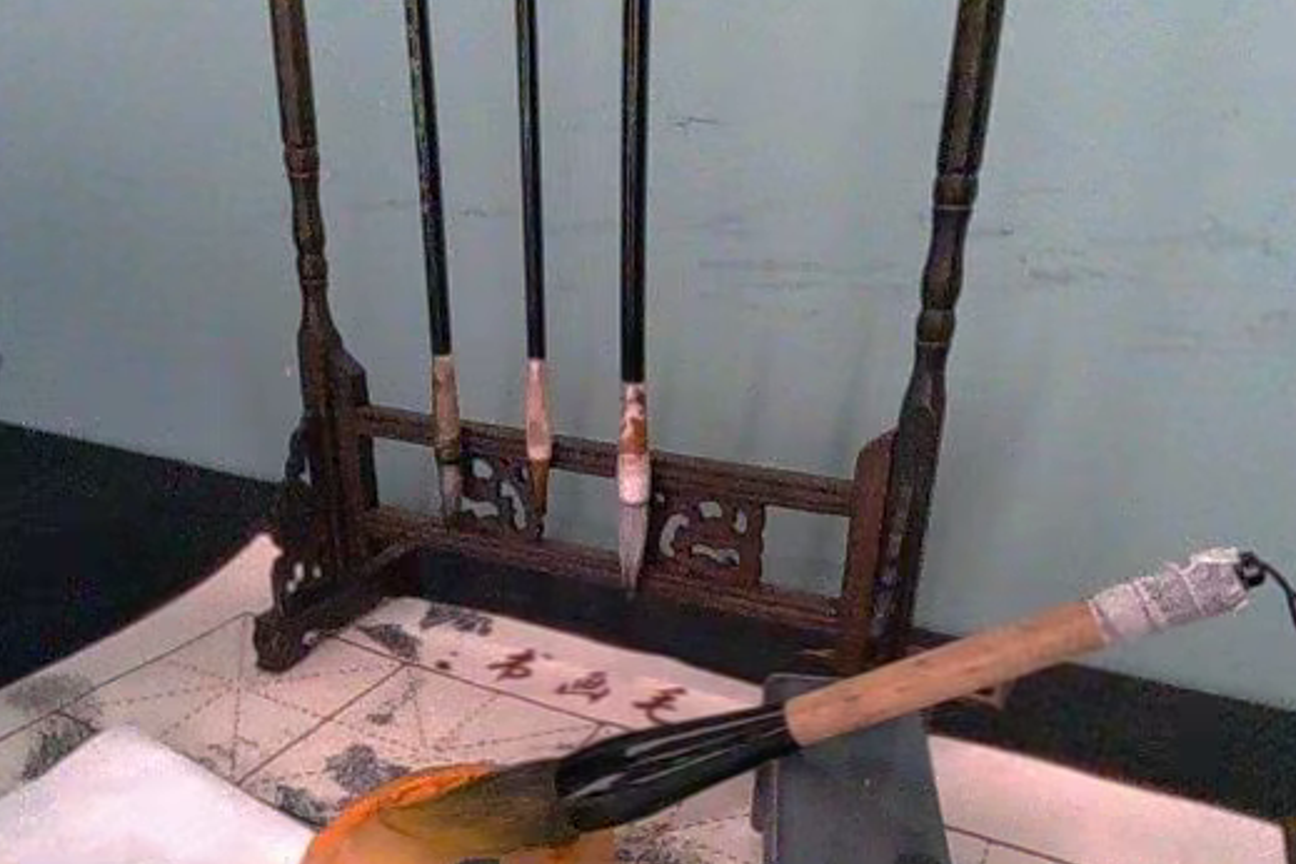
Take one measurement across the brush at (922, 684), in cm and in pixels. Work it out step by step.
Physical size ≈ 23.0 cm
Edges: (424, 839), (1262, 580)
Size in the image = sqrt((1262 - 424)^2 + (839 - 580)^2) = 877 px
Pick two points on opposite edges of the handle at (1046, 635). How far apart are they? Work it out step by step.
Physical size ≈ 11.0 cm
Edges: (786, 719), (1241, 574)
Size in the image = sqrt((1241 - 786)^2 + (719 - 574)^2) = 478 px
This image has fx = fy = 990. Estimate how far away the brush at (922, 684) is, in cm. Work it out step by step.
Depth = focal length * physical size / size in the image = 990 * 23.0 / 877 = 26.0 cm
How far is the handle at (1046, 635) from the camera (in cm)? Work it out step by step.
Depth = focal length * physical size / size in the image = 990 * 11.0 / 478 = 22.8 cm
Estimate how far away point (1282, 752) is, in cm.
38.0
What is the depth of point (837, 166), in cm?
41.2
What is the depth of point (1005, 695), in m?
0.41
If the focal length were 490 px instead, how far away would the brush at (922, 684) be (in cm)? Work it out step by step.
Depth = focal length * physical size / size in the image = 490 * 23.0 / 877 = 12.9 cm
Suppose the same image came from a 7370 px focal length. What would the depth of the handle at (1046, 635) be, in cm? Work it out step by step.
Depth = focal length * physical size / size in the image = 7370 * 11.0 / 478 = 169.6 cm
